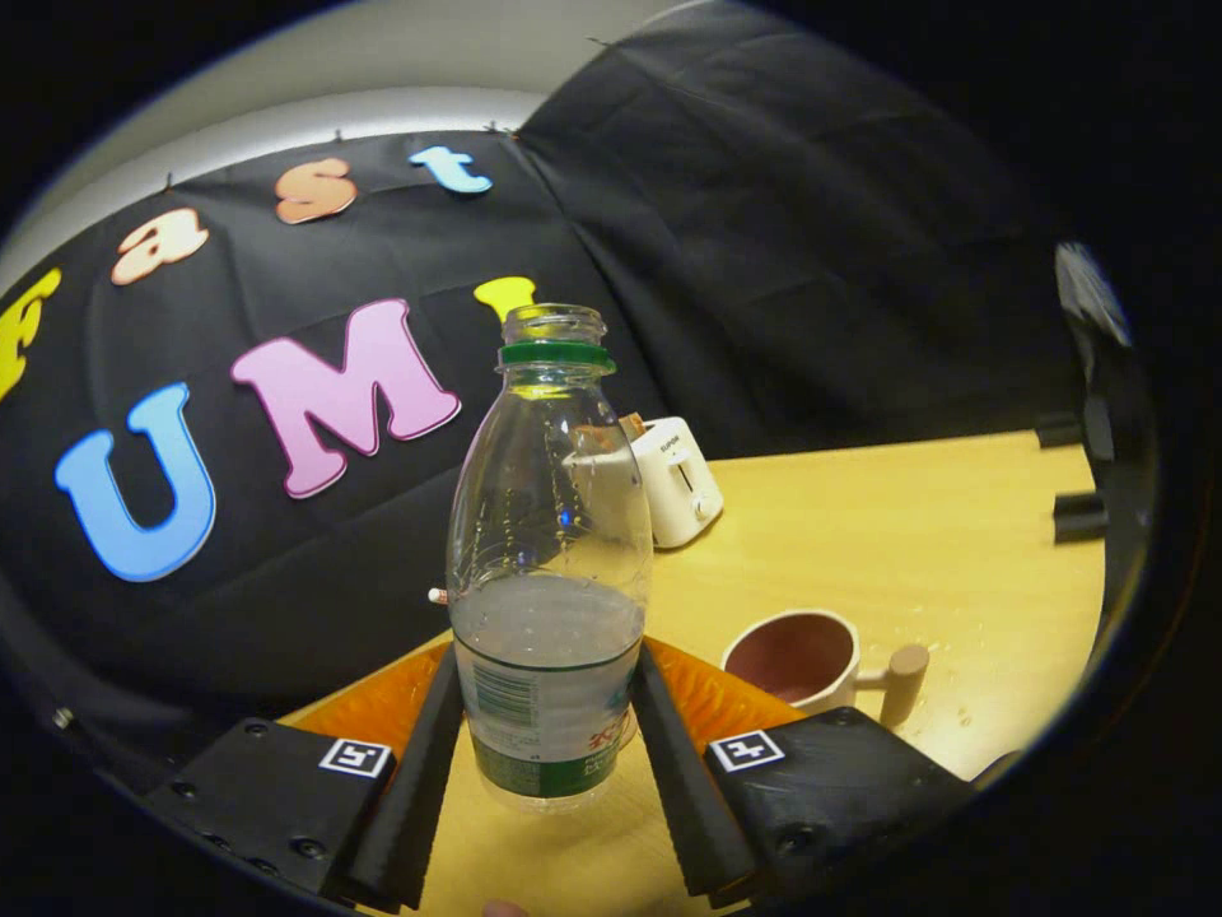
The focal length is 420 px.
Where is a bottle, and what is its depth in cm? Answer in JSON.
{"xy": [549, 561], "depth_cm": 10.2}
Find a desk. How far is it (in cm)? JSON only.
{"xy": [910, 535], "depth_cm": 29.6}
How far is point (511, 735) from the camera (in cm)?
10.5
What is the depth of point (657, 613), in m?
0.419
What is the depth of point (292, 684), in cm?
48.9
